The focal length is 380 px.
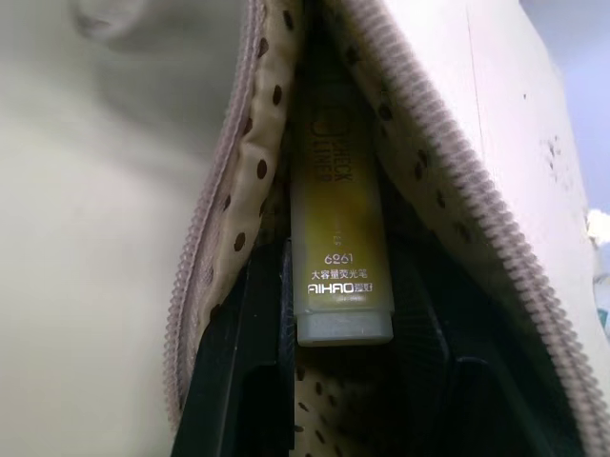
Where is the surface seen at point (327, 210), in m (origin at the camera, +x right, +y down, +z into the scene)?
(0.006, -0.004, 0.081)

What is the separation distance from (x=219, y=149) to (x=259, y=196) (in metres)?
0.012

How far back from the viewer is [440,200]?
0.215 feet

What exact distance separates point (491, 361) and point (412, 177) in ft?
0.113

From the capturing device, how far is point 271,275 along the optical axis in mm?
73

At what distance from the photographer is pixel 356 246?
0.079 meters

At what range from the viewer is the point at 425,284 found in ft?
0.225

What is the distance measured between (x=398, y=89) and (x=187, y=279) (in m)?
0.049

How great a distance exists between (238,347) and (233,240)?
0.020 meters

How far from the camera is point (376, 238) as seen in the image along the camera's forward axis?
0.080 m

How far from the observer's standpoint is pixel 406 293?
2.84 inches

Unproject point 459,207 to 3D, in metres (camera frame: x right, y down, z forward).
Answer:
(0.026, -0.004, 0.062)

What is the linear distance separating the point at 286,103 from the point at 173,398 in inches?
2.37

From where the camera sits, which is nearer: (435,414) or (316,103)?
(435,414)

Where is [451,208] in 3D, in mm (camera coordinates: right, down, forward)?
(26, -3, 64)

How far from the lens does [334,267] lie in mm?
77

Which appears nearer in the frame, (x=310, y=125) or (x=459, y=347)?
(x=459, y=347)

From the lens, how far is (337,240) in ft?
0.260

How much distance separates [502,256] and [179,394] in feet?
0.201

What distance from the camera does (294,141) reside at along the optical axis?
0.086 meters
